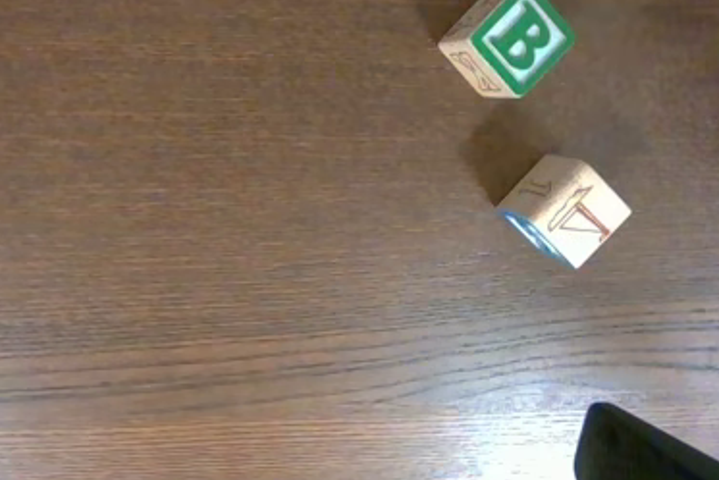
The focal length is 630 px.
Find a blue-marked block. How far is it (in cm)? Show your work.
Position in the image: (563, 211)
Opposite edges: (529, 173), (601, 245)
Size in pixels = √((601 − 529)² + (245 − 173)²) = 102 px
Actual size ≈ 4.0 cm
Depth = focal length × actual size / size in pixels = 630 × 4.0 / 102 = 24.7 cm
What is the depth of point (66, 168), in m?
0.244
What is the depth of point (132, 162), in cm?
24.6
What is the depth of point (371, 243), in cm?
26.3
